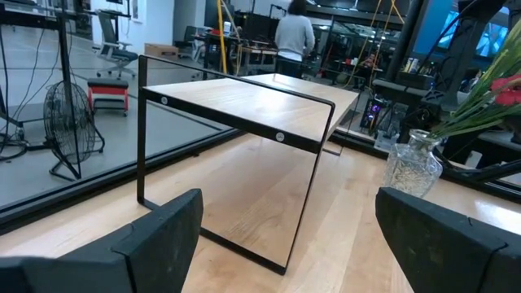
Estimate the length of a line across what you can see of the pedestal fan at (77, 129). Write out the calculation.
Physical span ~ 31.9 cm
Opposite edges: (46, 133), (95, 127)
Span in pixels = sqrt((95 - 46)**2 + (133 - 127)**2) = 49 px
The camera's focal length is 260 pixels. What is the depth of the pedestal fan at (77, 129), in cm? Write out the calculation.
Distance from the camera = focal length * physical span / span in pixels = 260 * 31.9 / 49 = 169.3 cm
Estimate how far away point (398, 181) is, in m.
0.393
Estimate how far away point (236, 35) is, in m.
3.469
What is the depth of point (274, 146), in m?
0.588
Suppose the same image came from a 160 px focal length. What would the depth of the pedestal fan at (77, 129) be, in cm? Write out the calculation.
Distance from the camera = focal length * physical span / span in pixels = 160 * 31.9 / 49 = 104.2 cm
